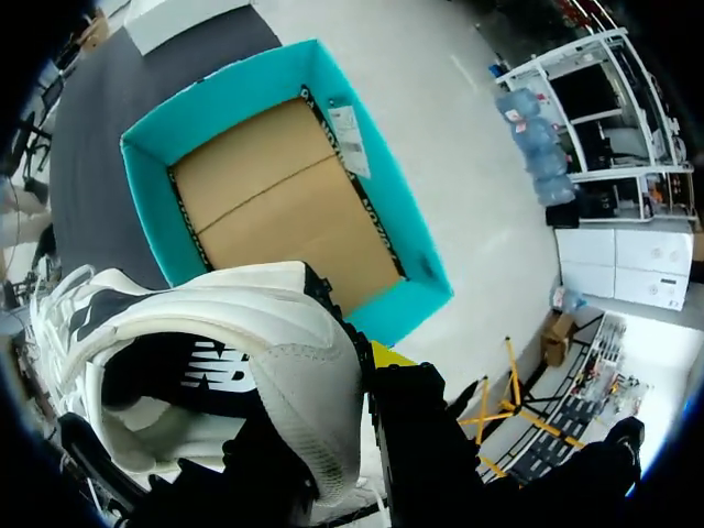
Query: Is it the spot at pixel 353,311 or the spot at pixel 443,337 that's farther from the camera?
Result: The spot at pixel 443,337, it's more distant.
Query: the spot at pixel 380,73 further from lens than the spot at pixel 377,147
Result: yes
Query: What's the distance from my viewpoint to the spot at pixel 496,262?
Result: 5 feet or so.
